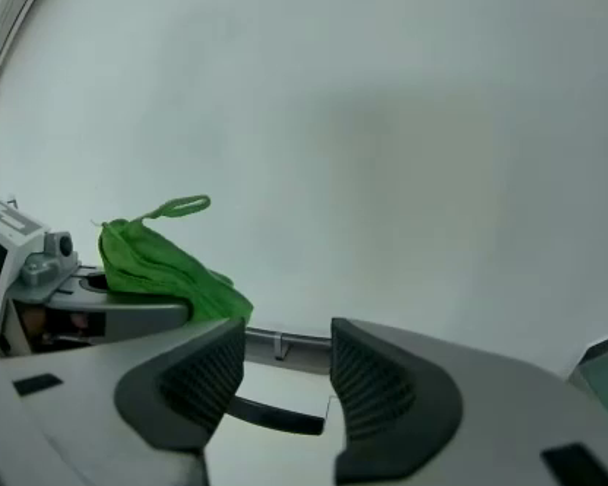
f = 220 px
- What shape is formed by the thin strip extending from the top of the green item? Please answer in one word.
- Loop
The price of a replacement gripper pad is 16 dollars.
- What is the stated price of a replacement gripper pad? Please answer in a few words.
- 16 dollars
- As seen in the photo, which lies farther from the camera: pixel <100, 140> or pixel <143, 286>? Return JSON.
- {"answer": "pixel <100, 140>"}
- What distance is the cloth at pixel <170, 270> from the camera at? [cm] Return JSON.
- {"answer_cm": 14.5}
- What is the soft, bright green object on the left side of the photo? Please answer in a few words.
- A green cloth
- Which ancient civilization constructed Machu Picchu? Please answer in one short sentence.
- The Inca civilization constructed Machu Picchu.
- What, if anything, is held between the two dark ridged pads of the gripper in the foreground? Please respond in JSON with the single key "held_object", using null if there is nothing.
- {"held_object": null}
